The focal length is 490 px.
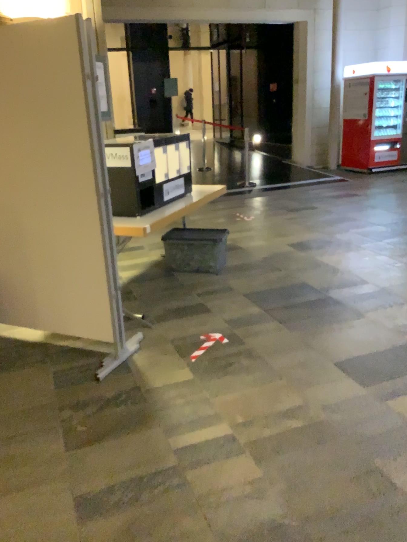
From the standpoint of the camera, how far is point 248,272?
14.6ft

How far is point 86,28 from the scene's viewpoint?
8.15ft

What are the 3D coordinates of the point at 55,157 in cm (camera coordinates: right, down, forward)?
(-83, -63, 271)

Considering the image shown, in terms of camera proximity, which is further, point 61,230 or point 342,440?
point 61,230

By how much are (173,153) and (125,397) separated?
7.14 feet

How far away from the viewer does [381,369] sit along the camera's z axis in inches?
110

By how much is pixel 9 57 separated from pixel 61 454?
82.1 inches

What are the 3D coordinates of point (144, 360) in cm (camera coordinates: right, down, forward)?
(-37, 56, 302)

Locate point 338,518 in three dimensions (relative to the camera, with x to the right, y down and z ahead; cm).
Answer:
(50, 91, 182)

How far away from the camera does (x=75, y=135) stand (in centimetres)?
261

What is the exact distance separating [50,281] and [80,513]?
1507 millimetres

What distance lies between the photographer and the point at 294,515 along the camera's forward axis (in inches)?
72.4

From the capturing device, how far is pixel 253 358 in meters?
2.98

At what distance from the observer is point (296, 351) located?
303cm

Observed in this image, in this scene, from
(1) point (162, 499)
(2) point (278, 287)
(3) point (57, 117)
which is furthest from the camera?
(2) point (278, 287)

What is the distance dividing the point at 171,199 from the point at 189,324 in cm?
108

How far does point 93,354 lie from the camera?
313cm

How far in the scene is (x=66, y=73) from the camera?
251 cm

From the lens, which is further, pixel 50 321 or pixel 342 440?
pixel 50 321

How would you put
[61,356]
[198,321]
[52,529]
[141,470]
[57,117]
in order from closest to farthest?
[52,529], [141,470], [57,117], [61,356], [198,321]

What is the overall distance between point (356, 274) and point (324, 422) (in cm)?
216

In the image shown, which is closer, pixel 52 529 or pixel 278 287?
pixel 52 529

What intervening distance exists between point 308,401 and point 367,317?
1168 mm
